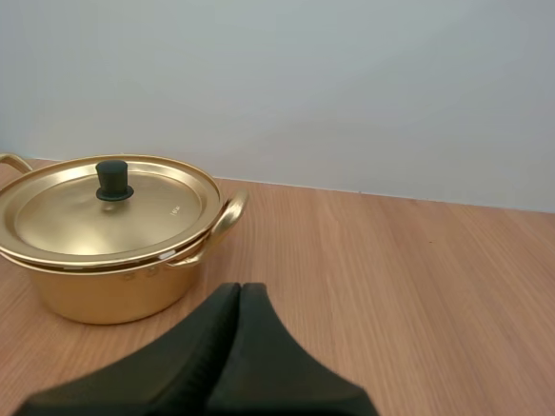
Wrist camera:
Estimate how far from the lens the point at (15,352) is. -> Looks like 25.3 cm.
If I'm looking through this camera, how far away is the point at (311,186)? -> 50.2 cm.
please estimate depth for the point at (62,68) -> Close to 43.0 cm.
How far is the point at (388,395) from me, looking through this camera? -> Looks like 25.1 cm.
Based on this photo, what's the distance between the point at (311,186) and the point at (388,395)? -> My estimate is 29.8 cm.
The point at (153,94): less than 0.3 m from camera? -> No
